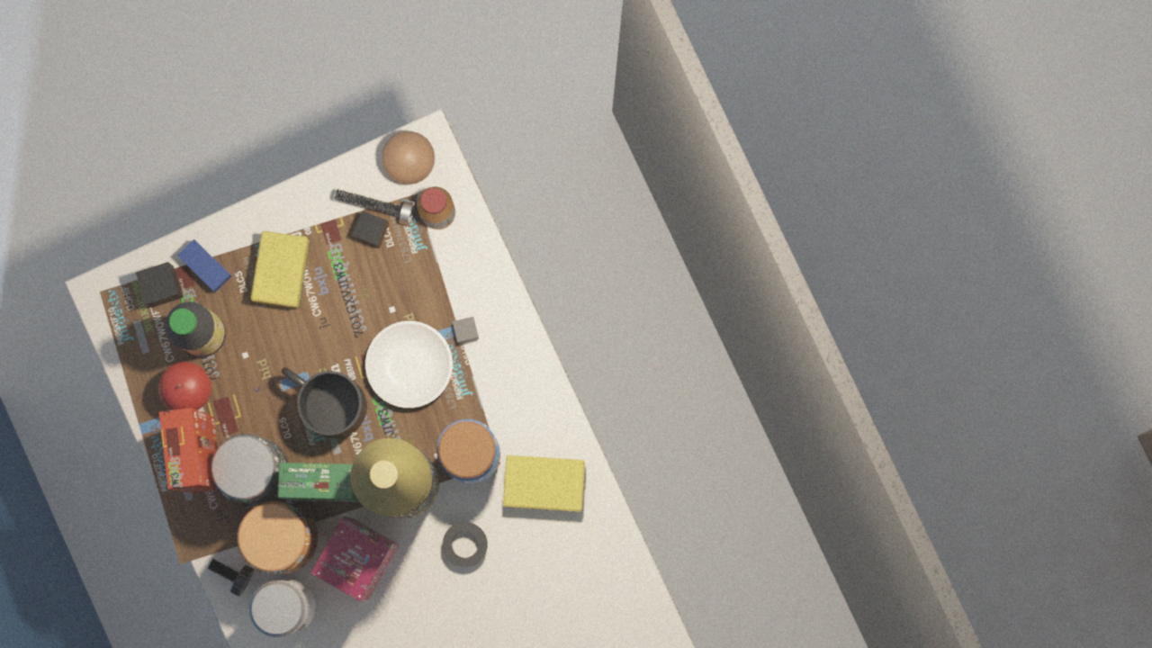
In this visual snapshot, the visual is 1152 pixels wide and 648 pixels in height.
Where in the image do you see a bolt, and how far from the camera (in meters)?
[378, 205], 2.910 meters

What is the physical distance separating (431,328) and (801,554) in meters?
0.881

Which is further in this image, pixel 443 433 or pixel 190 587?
pixel 190 587

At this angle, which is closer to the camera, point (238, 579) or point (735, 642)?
point (238, 579)

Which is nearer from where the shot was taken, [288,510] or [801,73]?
[288,510]

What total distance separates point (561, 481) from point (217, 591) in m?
0.444

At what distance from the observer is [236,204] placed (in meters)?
2.931

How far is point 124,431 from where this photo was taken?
353.5 centimetres

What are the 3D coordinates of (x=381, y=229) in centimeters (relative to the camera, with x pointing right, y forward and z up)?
(-24.0, 289.4, 11.7)

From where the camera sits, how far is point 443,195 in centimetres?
283.0

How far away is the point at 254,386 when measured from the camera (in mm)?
2908

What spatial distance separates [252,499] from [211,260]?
316 mm

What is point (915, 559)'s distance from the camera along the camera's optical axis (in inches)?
102.42

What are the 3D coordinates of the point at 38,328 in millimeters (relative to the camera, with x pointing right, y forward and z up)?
(-813, 3550, -6)

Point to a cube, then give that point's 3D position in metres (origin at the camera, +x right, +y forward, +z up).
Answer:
[465,329], at (-0.136, 2.889, -0.007)

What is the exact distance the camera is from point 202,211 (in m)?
3.568

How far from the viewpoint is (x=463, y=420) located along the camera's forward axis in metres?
2.790

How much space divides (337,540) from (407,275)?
0.359 meters

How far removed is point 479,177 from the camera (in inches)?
140.73
